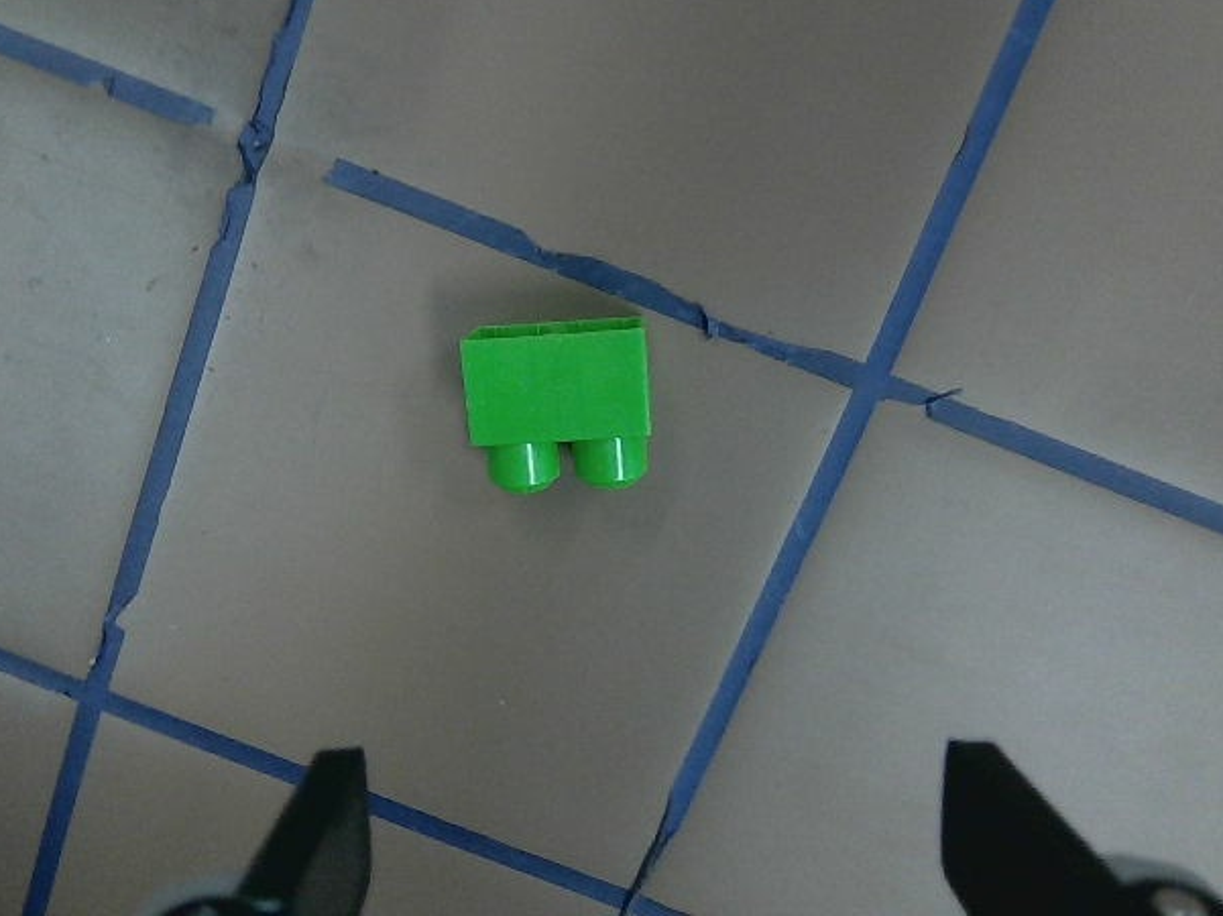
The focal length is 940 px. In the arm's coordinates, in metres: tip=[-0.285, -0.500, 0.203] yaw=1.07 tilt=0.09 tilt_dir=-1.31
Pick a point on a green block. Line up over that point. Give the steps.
Green block: at (546, 385)
Where the gripper would land: (648, 499)
Offset right in the picture ~ -0.034 m
Offset up in the picture ~ 0.048 m
Picture right, in the arm's axes = (cos(yaw), sin(yaw)) = (cos(1.07), sin(1.07)) = (0.480, 0.877)
Picture up, in the arm's axes = (-sin(yaw), cos(yaw)) = (-0.877, 0.480)
Move = offset right * picture right + offset up * picture up = -0.034 * (0.480, 0.877) + 0.048 * (-0.877, 0.480) = (-0.058, -0.007) m
New position = tip + move = (-0.285, -0.500) + (-0.058, -0.007) = (-0.343, -0.507) m
Distance to move = sqrt((-0.058)**2 + (-0.007)**2) = 0.058 m
Lined up before the move (within 0.02 m)? 0.058 >= 0.02, so no
